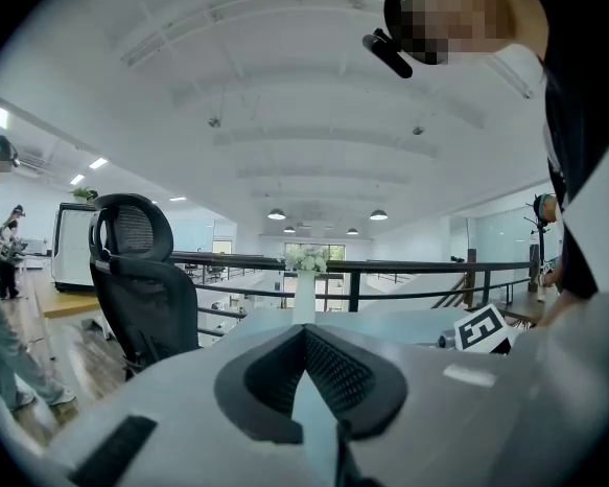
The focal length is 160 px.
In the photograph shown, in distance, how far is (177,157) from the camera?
7.564 ft

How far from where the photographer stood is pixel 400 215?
5253mm

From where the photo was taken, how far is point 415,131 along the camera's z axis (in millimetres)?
1823

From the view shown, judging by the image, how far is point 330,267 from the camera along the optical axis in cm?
96.9

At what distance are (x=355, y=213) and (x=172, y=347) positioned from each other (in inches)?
258.25

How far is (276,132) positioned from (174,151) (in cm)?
211.9

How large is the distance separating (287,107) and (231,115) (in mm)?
1128

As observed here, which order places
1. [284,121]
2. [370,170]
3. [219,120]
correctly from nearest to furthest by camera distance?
[219,120] < [284,121] < [370,170]

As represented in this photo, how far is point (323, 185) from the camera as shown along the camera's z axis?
4999mm

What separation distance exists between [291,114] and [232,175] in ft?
8.14

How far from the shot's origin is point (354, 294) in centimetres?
98.4

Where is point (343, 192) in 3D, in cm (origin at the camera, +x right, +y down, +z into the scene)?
(133.4, -175.7, 528.1)

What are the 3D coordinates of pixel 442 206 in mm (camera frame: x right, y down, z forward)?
(3803, -1059, 3542)

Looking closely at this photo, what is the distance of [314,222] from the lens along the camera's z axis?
6.60 meters

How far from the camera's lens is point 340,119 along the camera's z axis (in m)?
2.68

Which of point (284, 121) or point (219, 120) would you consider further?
point (284, 121)

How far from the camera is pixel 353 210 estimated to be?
6.11m

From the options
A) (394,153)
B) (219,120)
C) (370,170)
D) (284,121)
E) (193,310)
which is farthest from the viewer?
(370,170)

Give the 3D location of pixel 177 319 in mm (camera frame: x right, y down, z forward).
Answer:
(-286, 168, 274)

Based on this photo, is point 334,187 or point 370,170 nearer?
point 370,170

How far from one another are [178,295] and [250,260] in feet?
2.38

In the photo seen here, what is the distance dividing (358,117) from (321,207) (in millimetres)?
3716

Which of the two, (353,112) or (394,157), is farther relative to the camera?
(394,157)
